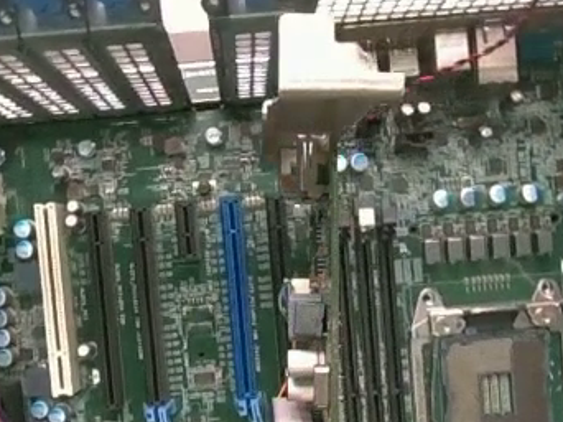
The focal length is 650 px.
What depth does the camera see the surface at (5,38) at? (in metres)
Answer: around 0.193 metres
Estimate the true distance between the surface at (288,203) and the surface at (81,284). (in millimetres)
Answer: around 102 millimetres
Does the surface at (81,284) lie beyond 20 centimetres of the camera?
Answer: yes
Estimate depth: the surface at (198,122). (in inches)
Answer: around 11.9 inches
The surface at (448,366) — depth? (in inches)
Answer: around 11.6 inches
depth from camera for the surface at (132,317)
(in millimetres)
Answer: around 292 millimetres
